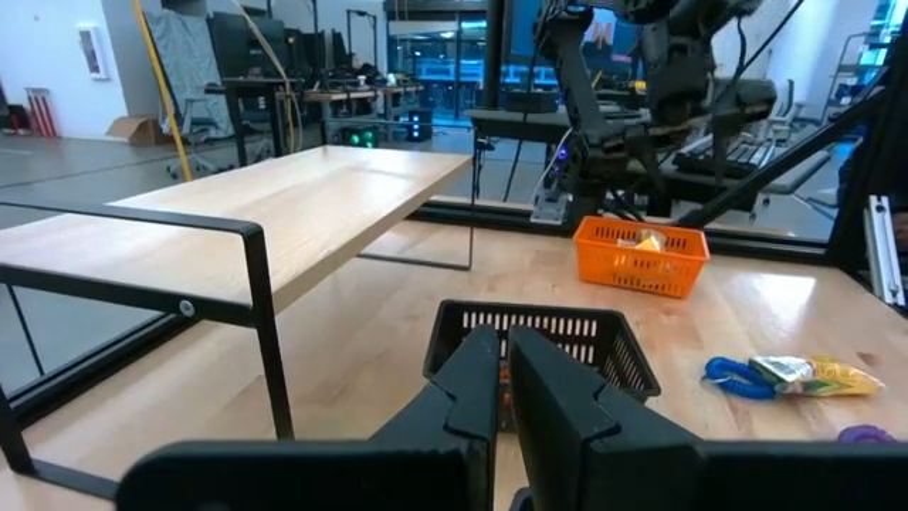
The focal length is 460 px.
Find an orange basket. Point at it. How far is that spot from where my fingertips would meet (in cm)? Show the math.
Where the fingertips would meet: pixel (500, 340), depth ~ 11.0 cm
Orange basket: pixel (622, 267), depth ~ 54.4 cm
Ahead = object depth - fingertip depth = 54.4 - 11.0 = 43.4 cm
Right of the fingertips ~ 18.5 cm
Down from the fingertips ~ -1.0 cm
Total distance = sqrt(ahead**2 + right**2 + down**2) = sqrt(43.4**2 + 18.5**2 + (-1.0)**2) = 47.2 cm
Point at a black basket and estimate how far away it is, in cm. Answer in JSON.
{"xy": [590, 332], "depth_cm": 39.3}
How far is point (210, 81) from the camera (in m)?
3.529
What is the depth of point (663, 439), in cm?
5.7
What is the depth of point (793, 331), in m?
0.474
